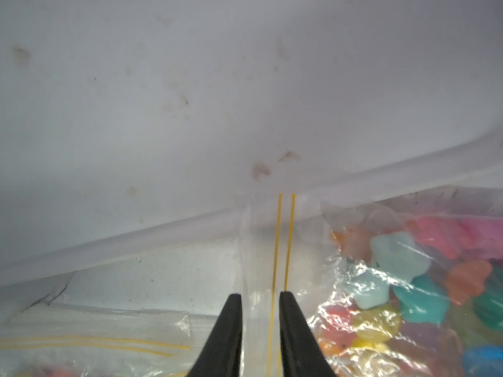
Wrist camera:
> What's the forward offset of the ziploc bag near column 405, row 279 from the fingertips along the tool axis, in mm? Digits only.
13
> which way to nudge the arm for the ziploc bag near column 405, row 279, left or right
right
